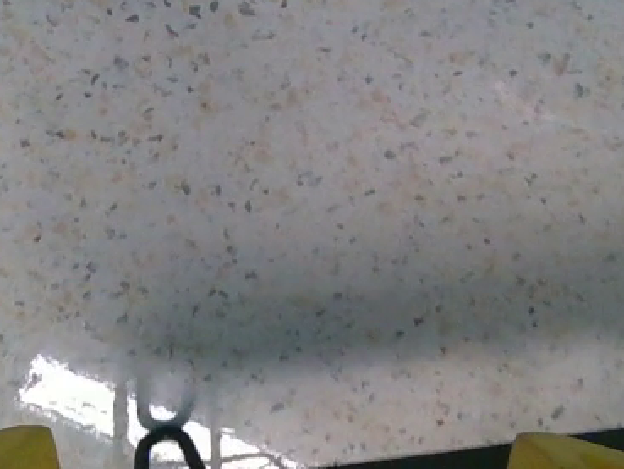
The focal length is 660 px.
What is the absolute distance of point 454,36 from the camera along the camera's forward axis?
170mm

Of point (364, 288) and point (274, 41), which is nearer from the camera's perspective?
point (274, 41)

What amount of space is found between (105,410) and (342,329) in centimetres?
7.2

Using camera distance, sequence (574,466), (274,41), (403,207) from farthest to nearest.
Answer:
1. (403,207)
2. (274,41)
3. (574,466)

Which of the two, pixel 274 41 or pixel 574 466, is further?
pixel 274 41

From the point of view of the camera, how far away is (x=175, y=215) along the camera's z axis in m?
0.170

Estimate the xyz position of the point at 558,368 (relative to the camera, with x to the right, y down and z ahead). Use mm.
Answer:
(79, 43, 216)

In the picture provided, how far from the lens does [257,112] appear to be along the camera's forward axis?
0.544 feet

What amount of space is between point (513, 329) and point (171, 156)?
0.117 m

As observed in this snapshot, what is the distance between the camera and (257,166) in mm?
171

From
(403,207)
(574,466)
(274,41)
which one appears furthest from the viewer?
(403,207)

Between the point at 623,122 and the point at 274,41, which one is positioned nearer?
the point at 274,41

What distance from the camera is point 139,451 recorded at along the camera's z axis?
0.628 feet

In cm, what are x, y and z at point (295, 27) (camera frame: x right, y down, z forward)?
(-0.4, -5.1, 16.1)

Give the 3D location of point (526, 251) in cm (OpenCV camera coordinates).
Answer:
(6.3, 0.5, 19.8)

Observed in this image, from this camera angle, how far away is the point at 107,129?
0.521 ft

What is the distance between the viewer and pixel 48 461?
0.090 metres

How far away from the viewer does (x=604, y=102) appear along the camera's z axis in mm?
187

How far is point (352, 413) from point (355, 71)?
0.103 metres

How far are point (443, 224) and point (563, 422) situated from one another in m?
0.088

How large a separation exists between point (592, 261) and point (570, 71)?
0.059m

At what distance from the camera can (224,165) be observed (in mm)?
168

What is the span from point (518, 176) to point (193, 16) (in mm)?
99
